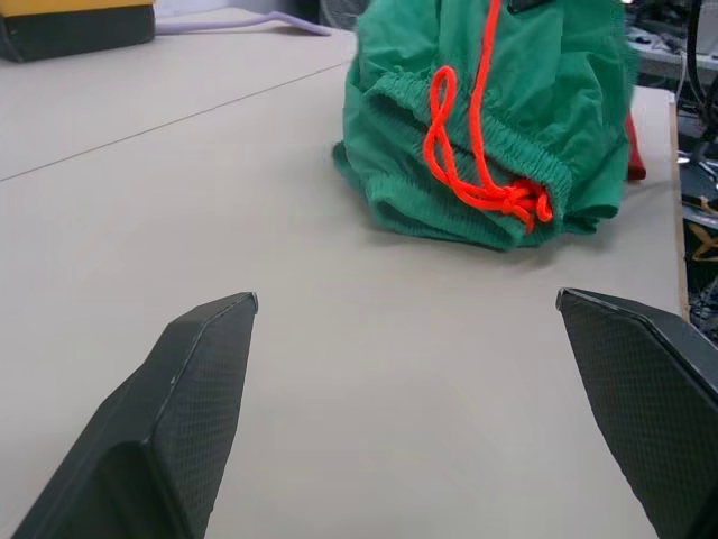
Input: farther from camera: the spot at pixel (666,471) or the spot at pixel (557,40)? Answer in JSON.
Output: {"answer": "spot at pixel (557,40)"}
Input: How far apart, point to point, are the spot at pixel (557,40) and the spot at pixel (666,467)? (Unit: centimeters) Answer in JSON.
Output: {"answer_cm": 23.7}
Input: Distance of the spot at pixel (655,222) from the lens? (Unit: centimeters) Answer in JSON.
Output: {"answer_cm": 30.3}
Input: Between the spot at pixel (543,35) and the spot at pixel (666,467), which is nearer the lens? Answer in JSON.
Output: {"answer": "spot at pixel (666,467)"}
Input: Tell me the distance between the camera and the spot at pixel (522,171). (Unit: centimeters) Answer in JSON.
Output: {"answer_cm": 23.0}
